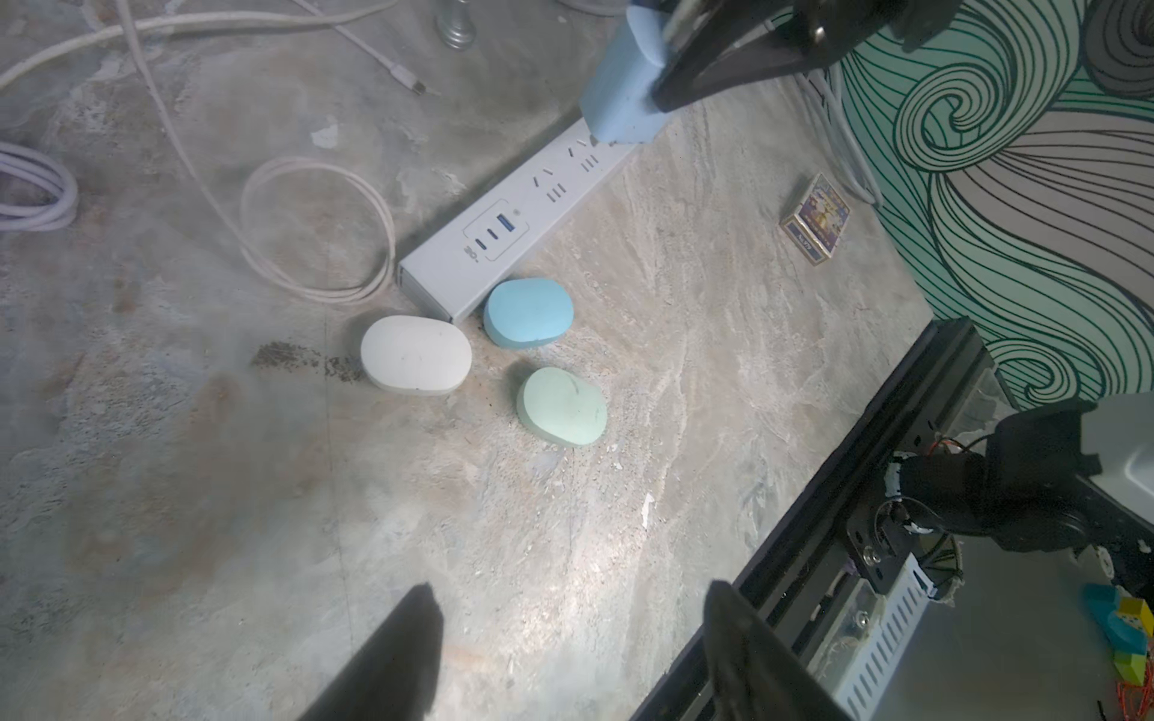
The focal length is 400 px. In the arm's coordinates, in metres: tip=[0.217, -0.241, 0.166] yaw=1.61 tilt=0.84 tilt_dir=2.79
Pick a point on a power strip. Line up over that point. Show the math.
Power strip: pixel (475, 251)
Where the gripper would land: (460, 537)
Gap right in the picture ≈ -0.009 m (measured in the arm's xy plane; from this camera angle, the point appears right of the landing spot)
Gap up in the picture ≈ 0.156 m
Picture right, in the arm's axes = (cos(yaw), sin(yaw)) = (cos(1.61), sin(1.61)) = (-0.039, 0.999)
Picture up, in the arm's axes = (-sin(yaw), cos(yaw)) = (-0.999, -0.039)
Move = gap right · picture right + gap up · picture up = -0.009 · (-0.039, 0.999) + 0.156 · (-0.999, -0.039) = (-0.155, -0.015) m
Goal = tip + move = (0.217, -0.241) + (-0.155, -0.015) = (0.062, -0.256) m
Distance to move = √((-0.155)² + (-0.015)²) = 0.156 m
Lined up already (within 0.02 m)? 0.156 ≥ 0.02, so no
